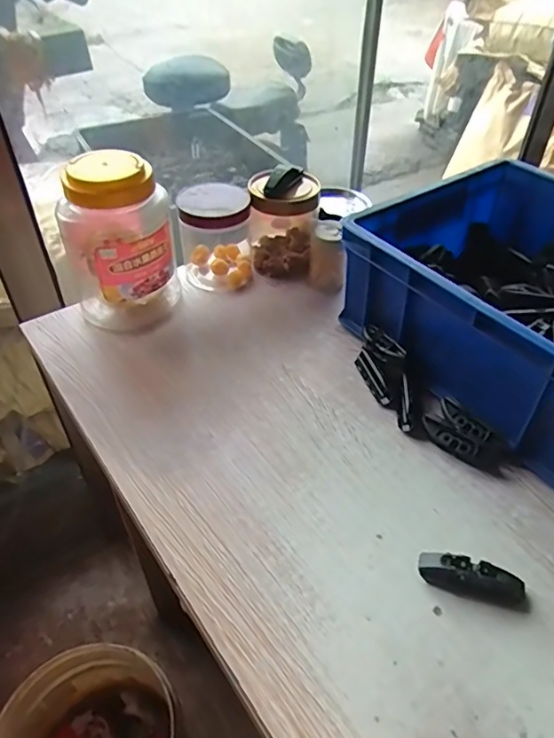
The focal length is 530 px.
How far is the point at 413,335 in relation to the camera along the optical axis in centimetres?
50.3

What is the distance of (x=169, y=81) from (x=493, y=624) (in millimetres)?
1870

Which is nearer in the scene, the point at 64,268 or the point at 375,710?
the point at 375,710

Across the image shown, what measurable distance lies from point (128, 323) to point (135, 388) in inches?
3.57

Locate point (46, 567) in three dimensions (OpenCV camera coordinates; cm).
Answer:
(-50.7, 43.7, 116.2)

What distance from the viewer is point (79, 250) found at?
0.546 m

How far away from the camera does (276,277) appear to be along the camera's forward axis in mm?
664

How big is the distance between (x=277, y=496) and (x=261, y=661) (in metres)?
0.126

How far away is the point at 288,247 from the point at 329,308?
11.0cm

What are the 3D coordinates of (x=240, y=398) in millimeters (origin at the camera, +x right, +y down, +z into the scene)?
(-36, 29, 520)

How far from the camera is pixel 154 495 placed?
1.432 ft

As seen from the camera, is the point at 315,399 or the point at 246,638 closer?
the point at 246,638

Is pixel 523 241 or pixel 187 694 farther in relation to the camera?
pixel 187 694

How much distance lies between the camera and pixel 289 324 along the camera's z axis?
0.605 metres

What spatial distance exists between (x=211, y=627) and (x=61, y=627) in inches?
34.83

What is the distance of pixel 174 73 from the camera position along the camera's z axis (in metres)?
1.758

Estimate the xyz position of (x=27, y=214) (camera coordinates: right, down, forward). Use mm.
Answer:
(-357, -222, 756)

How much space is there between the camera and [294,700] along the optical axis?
0.334 meters

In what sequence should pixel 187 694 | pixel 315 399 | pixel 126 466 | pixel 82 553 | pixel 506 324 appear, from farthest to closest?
1. pixel 82 553
2. pixel 187 694
3. pixel 315 399
4. pixel 126 466
5. pixel 506 324

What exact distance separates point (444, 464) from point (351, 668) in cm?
18.7

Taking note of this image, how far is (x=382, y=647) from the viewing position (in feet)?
1.167

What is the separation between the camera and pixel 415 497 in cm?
43.7

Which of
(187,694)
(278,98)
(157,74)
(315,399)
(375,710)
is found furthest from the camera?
(278,98)
